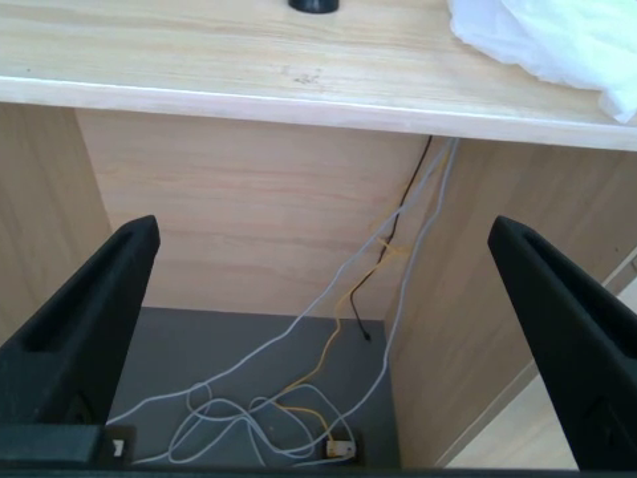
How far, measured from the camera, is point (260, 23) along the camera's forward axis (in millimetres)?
391

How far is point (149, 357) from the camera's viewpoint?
118.0cm

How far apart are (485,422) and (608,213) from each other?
0.39 metres

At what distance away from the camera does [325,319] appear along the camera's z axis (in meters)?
1.30

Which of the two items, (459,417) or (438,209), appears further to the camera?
(438,209)

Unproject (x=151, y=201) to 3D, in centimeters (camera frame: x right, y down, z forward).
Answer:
(-38.0, -8.6, 99.7)

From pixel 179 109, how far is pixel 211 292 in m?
1.01

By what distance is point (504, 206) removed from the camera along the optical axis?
0.69 m

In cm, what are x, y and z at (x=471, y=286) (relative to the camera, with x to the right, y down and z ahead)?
(26.5, 8.2, 78.5)

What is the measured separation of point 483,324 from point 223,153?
0.59 m

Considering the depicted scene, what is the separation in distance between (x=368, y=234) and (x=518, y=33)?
29.18 inches

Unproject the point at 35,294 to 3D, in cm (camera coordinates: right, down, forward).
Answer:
(-47.4, 9.2, 71.8)

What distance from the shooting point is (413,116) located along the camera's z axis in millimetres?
289

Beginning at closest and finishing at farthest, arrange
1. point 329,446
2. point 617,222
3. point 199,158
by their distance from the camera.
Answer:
point 617,222 → point 199,158 → point 329,446

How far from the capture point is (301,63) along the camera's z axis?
33.1cm

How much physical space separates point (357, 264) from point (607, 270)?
695mm

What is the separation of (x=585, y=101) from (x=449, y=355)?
61.2 cm

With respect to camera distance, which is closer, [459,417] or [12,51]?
[12,51]

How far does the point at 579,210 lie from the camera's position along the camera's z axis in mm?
533

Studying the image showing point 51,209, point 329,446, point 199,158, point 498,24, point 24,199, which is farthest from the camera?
point 329,446

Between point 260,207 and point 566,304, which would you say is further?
point 260,207

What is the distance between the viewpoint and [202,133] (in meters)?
0.88

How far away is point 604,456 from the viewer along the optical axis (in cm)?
8.8
